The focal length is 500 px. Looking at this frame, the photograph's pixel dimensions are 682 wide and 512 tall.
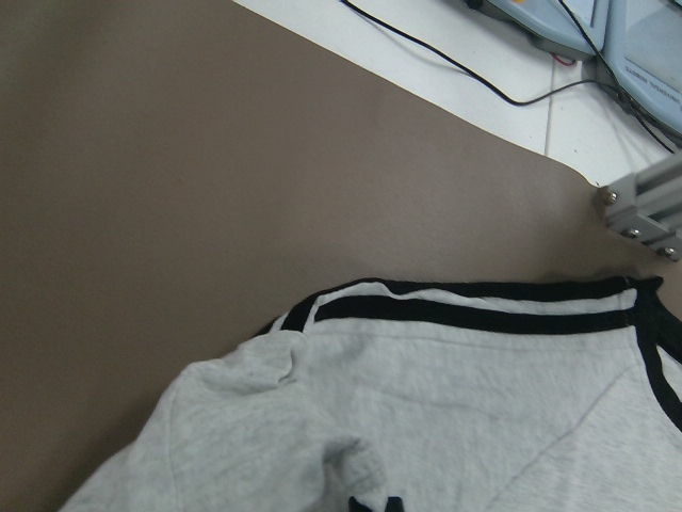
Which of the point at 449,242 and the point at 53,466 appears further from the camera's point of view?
the point at 449,242

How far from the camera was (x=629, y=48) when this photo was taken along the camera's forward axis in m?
0.555

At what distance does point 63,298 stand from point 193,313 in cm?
5.0

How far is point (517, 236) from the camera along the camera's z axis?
296 mm

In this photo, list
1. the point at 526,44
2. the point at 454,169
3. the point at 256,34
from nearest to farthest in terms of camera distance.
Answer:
the point at 256,34, the point at 454,169, the point at 526,44

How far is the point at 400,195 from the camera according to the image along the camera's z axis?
0.896 ft

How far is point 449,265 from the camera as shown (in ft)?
0.888

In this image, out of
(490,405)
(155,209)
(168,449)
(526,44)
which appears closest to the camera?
(168,449)

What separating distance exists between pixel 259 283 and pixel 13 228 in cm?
10.1

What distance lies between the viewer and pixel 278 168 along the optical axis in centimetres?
25.1

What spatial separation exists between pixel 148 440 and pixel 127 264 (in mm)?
75

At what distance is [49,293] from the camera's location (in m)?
0.194

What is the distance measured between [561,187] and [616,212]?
1.46 inches

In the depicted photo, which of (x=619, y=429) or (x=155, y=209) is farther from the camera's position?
(x=619, y=429)

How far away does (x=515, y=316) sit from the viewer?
273mm

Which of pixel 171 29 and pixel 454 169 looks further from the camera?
pixel 454 169

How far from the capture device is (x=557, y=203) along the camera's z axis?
0.316 meters

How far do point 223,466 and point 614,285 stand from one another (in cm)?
25.0

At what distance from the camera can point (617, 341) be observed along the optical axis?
293mm

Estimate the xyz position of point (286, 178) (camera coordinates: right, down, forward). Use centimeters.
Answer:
(-2.8, -4.0, 25.0)

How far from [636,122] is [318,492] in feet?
1.868

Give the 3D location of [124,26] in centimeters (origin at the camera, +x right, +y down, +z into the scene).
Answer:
(-10.7, -11.5, 24.3)

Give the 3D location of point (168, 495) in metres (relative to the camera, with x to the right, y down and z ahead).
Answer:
(-0.057, 0.078, 0.163)
